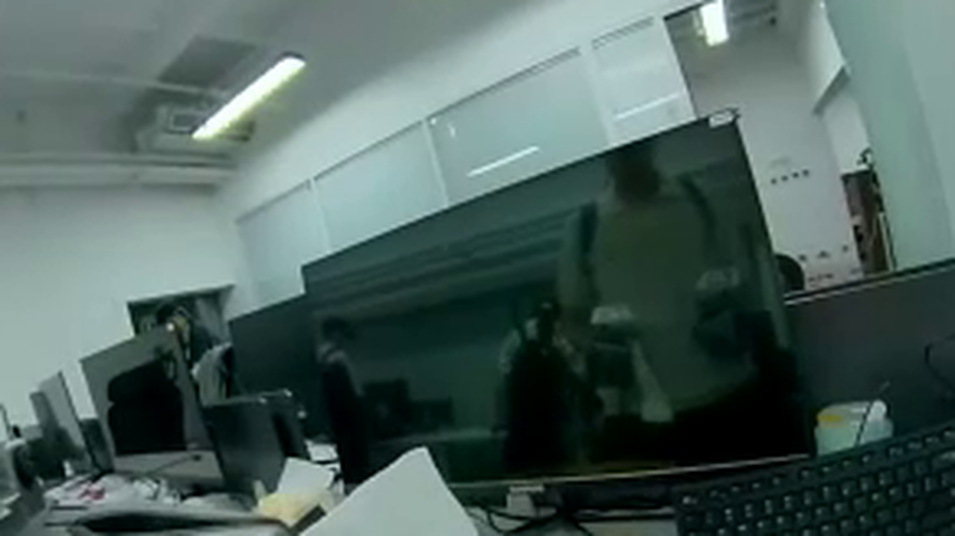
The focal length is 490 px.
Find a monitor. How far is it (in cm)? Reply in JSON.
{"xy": [583, 318], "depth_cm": 52.2}
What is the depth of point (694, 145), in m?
0.452
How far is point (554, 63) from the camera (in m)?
2.797
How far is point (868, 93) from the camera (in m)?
1.834
